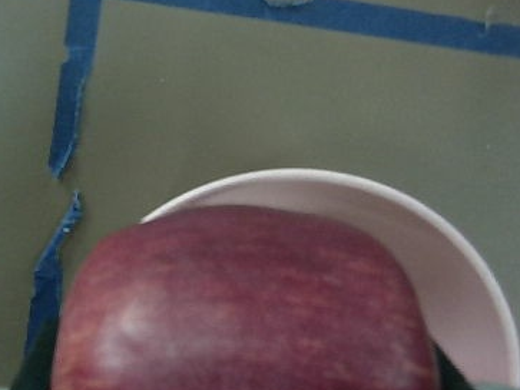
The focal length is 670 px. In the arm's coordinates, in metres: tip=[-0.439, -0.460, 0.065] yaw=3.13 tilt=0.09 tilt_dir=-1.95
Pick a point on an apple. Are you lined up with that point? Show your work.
Apple: pixel (245, 364)
Going straight down, the gripper lands at: (226, 350)
Gap right in the image ≈ 0.000 m
Gap up in the image ≈ 0.015 m (measured parallel to the ground, though from here the point appears below the landing spot)
Image right, in the arm's axes = (cos(yaw), sin(yaw)) = (cos(3.13), sin(3.13)) = (-1.000, 0.012)
Image up, in the arm's axes = (-sin(yaw), cos(yaw)) = (-0.012, -1.000)
Move = gap right × image right + gap up × image up = 0.000 × (-1.000, 0.012) + 0.015 × (-0.012, -1.000) = (0.000, -0.015) m
Goal = tip + move = (-0.439, -0.460) + (0.000, -0.015) = (-0.439, -0.475) m
Distance to move = √(0.000² + (-0.015)²) = 0.015 m
Lined up (within 0.02 m)? 0.015 < 0.02, so yes
